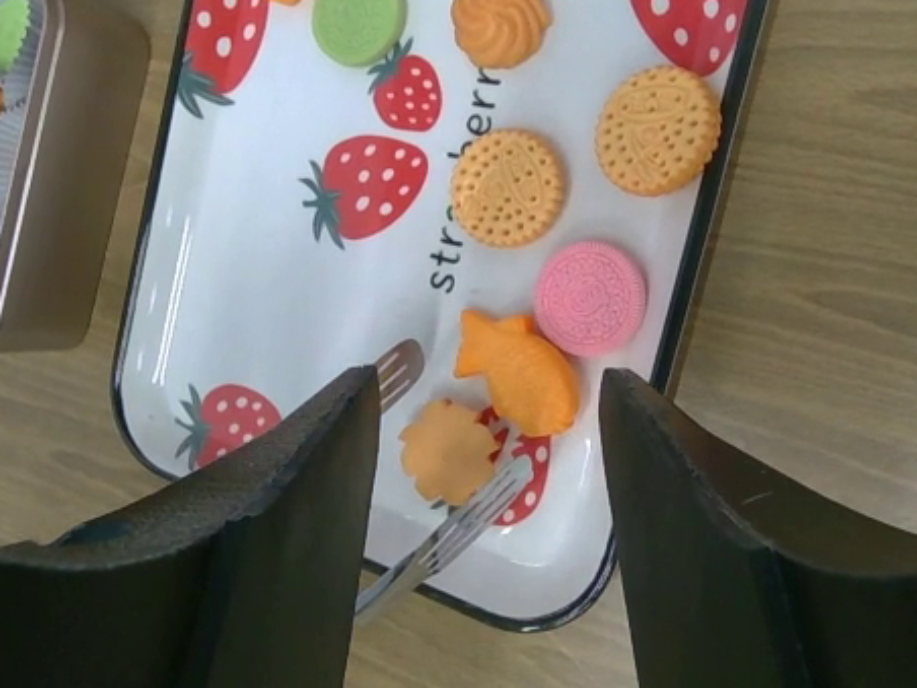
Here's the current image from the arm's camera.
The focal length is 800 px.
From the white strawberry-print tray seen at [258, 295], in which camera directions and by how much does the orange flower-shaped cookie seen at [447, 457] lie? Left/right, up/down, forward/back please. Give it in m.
Right: 0.092 m, down: 0.067 m and back: 0.055 m.
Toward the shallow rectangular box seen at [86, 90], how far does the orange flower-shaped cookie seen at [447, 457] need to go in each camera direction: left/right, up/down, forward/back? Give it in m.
Left: 0.177 m, up: 0.166 m and forward: 0.058 m.
